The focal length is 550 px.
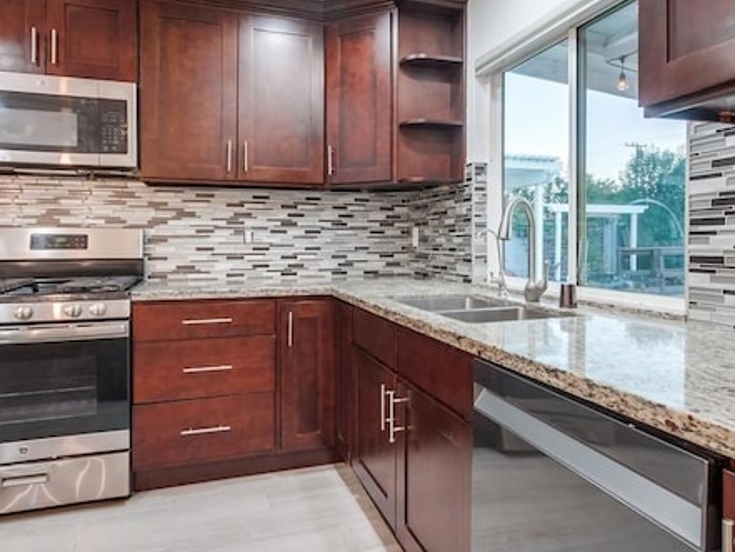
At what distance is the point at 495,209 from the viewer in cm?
276

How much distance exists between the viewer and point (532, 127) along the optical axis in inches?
99.9

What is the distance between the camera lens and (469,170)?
2.82 metres

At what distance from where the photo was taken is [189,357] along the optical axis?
2607 mm

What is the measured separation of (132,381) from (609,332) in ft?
6.73

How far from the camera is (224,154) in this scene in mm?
2911

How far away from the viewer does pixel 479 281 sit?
9.09 ft

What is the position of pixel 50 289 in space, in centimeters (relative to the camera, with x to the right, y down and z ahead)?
(-138, 6, 252)

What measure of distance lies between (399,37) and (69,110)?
1619mm

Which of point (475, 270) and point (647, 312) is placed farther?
point (475, 270)

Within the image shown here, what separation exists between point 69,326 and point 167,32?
1497 mm

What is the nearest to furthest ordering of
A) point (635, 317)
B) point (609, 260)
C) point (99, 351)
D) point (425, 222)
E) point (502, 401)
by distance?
point (502, 401)
point (635, 317)
point (609, 260)
point (99, 351)
point (425, 222)

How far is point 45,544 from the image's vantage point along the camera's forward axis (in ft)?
7.19

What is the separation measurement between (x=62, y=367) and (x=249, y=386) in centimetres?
78

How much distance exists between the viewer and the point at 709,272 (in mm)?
1460

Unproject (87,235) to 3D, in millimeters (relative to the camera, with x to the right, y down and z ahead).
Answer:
(-1419, -206, 2916)

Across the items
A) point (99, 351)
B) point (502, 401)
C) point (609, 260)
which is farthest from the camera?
point (99, 351)

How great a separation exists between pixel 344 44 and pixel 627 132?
1676 mm

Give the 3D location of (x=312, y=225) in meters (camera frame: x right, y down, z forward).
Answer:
(-0.32, -0.30, 3.33)

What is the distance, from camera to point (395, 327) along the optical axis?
1.94m

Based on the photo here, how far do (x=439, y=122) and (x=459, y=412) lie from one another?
179 centimetres

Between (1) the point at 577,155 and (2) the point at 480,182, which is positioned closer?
(1) the point at 577,155

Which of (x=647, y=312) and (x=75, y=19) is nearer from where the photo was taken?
(x=647, y=312)
